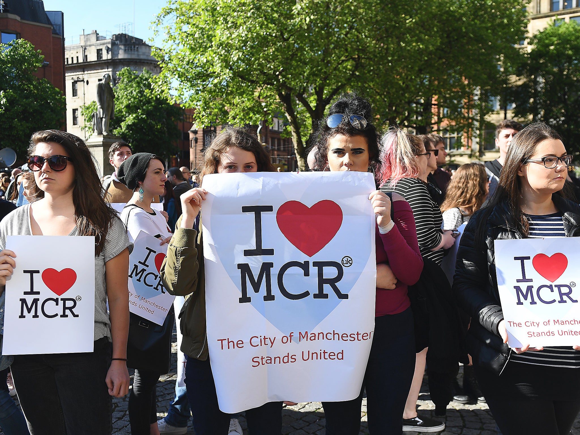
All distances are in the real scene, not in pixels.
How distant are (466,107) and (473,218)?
2348 cm

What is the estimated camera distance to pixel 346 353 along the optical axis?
7.62 ft

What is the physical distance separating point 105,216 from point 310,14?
1729 centimetres

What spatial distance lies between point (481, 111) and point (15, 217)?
25442 mm

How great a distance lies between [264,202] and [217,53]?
17431 mm

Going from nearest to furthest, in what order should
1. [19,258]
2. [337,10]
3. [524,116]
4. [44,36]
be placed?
[19,258]
[337,10]
[524,116]
[44,36]

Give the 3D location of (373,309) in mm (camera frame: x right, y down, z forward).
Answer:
(383, 418, 2318)

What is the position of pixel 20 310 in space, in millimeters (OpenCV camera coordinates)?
(-1214, 421, 2293)

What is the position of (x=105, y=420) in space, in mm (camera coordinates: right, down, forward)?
(-852, 939, 2352)

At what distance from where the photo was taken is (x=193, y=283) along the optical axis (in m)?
2.28

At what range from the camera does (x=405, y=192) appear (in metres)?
3.61

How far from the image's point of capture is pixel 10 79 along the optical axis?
35312mm

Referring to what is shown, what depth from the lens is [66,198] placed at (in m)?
2.48

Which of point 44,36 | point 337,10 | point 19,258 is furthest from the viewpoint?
point 44,36

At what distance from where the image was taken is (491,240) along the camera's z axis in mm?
2459

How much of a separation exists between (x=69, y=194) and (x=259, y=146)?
38.8 inches

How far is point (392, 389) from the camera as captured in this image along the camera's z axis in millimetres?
2320

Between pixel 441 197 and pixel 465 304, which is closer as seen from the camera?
pixel 465 304

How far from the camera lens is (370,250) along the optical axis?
2.36 metres

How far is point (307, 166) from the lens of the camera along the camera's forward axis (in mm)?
4168

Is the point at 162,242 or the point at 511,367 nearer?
the point at 511,367

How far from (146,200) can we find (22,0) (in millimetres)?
52998

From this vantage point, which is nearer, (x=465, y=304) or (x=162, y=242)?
(x=465, y=304)
